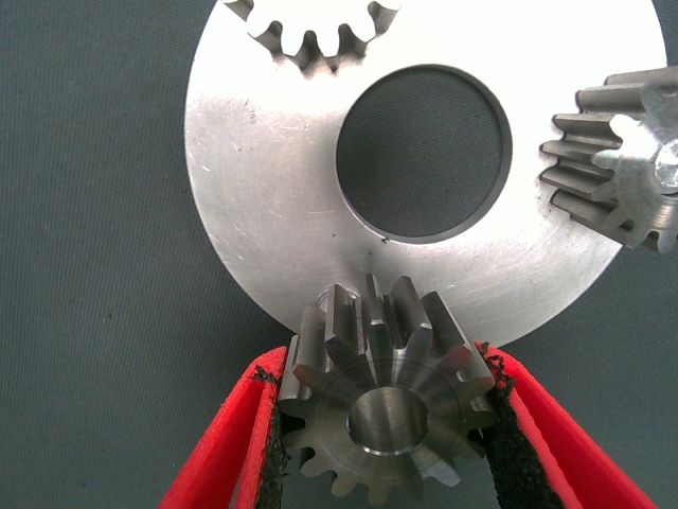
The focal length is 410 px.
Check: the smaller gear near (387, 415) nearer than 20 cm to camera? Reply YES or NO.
YES
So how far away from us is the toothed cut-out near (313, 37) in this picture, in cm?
8.8 cm
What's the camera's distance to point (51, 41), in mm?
113 mm
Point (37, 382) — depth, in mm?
148 mm
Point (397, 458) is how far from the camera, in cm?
8.1 cm
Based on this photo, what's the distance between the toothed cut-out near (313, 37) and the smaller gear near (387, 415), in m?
0.081 m
